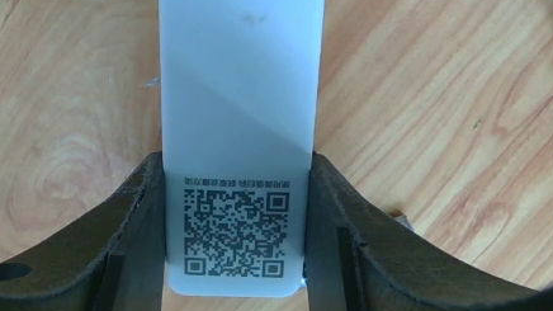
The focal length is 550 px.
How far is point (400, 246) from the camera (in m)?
0.086
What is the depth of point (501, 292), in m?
0.066
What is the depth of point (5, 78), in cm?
14.2
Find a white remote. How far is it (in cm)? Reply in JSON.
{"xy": [241, 81], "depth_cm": 11.8}
